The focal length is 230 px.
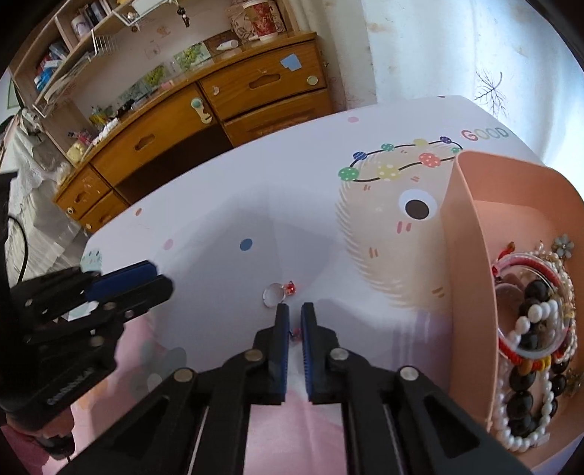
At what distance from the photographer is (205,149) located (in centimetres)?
71.3

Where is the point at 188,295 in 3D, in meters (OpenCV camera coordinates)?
(-0.081, 0.044, 0.161)

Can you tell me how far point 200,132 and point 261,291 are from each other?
0.688 meters

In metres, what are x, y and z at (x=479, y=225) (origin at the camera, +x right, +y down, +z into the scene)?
(0.084, -0.007, 0.076)

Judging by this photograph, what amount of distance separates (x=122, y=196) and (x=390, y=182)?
932 millimetres

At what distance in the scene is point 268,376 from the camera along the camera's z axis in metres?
0.071

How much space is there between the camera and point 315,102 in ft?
1.971

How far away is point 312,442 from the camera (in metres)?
0.085

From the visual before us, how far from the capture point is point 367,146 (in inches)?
7.66

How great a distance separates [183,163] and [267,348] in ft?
2.741

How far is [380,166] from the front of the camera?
17.6cm

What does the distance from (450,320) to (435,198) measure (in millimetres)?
90

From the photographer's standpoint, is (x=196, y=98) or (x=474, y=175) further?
(x=196, y=98)

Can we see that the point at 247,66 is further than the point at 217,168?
Yes

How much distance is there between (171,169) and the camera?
76.2cm

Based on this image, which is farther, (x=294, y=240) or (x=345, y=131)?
(x=345, y=131)

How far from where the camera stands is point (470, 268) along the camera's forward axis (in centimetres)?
8.4

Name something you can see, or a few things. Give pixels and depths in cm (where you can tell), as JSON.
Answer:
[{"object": "peach-pink plastic tray", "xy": [468, 277], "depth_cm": 8.6}, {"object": "red bangle", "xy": [531, 303]}, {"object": "red stone", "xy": [291, 288], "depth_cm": 13.8}, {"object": "small pink-stoned ring", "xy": [295, 333]}, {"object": "white pearl string", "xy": [517, 441]}]
